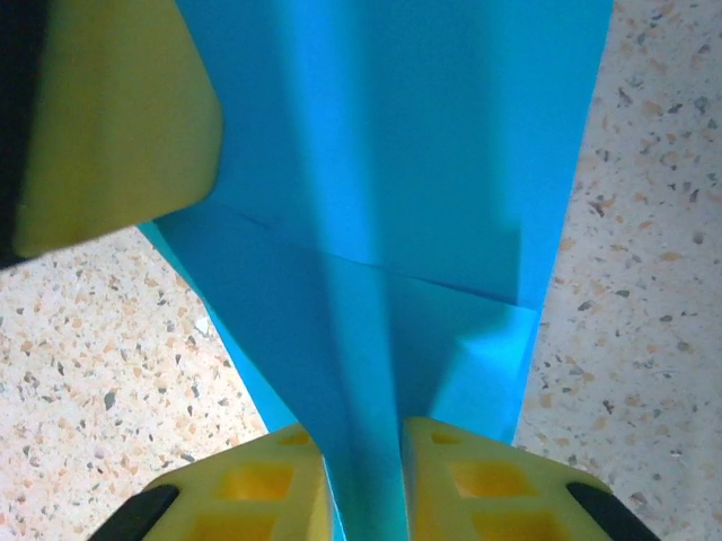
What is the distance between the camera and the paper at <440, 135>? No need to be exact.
10 centimeters
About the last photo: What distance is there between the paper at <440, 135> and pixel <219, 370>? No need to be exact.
8 centimeters
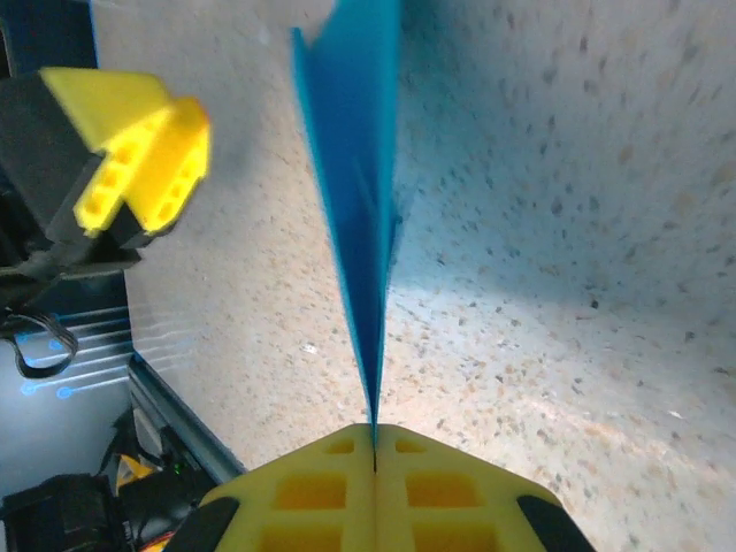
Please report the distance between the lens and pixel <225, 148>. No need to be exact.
29 centimeters
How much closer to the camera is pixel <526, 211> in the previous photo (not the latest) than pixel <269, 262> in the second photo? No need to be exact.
16 centimeters
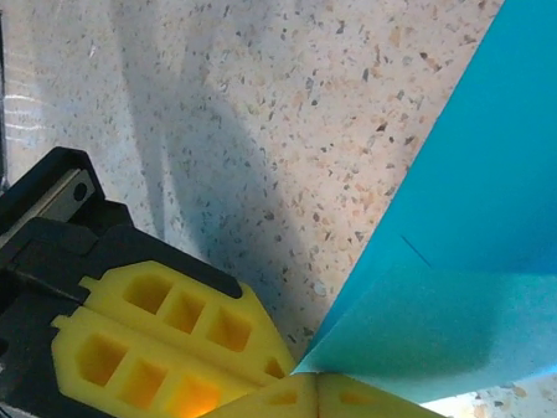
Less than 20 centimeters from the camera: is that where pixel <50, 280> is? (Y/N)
Y
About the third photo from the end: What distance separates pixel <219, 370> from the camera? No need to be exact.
12 centimeters
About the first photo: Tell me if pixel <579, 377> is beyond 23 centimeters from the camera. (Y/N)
N
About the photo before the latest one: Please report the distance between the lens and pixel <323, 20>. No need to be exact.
19 centimeters
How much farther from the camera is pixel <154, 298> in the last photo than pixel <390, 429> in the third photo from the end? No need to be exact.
3 centimeters
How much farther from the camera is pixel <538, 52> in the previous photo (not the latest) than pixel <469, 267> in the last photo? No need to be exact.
3 centimeters
